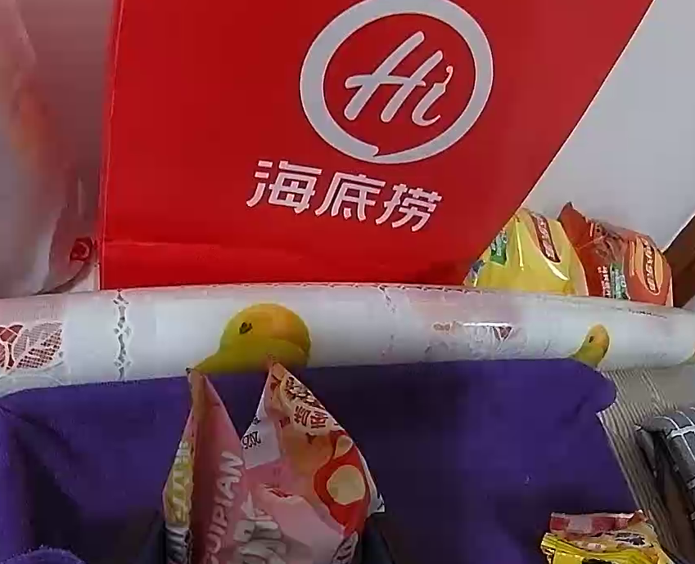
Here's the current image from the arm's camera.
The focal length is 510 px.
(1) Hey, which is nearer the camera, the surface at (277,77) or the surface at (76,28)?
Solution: the surface at (277,77)
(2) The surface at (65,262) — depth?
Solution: 24.3cm
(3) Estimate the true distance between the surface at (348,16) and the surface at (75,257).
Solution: 19.2cm
